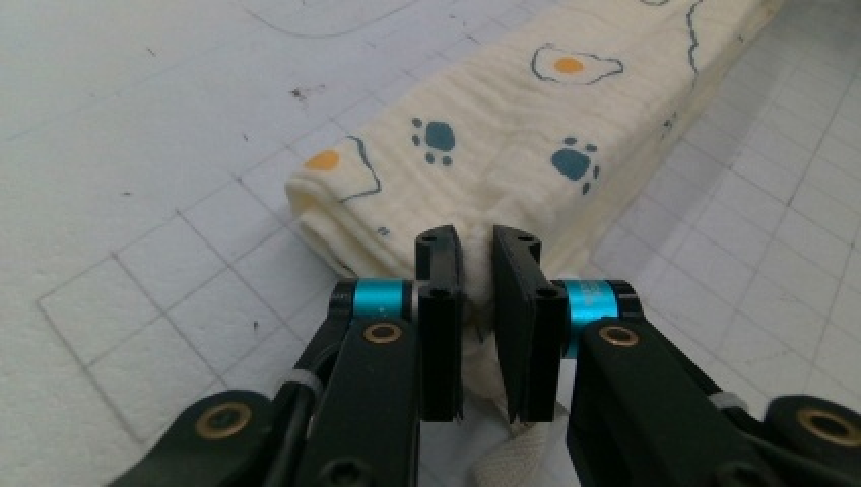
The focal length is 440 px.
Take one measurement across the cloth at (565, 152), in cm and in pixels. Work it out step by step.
True span ≈ 7.2 cm
Edge pixels: (493, 46), (611, 221)
Span in pixels = √((611 − 493)² + (221 − 46)²) = 211 px
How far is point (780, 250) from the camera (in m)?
0.154
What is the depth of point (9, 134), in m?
0.135
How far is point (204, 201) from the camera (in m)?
0.132
